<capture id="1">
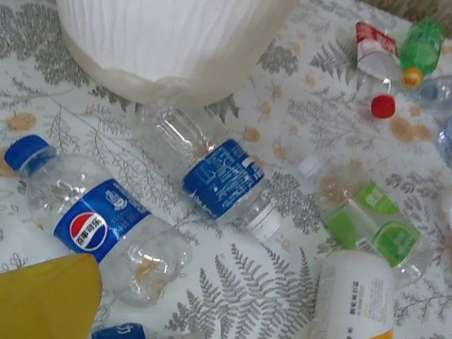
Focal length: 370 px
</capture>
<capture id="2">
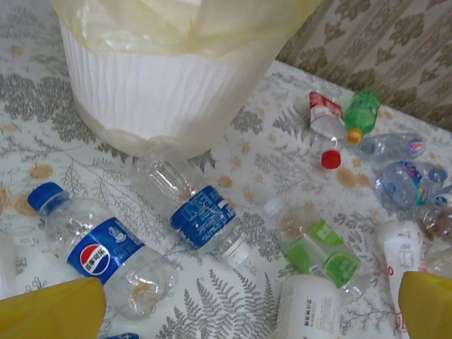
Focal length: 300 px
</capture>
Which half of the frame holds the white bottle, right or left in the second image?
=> right
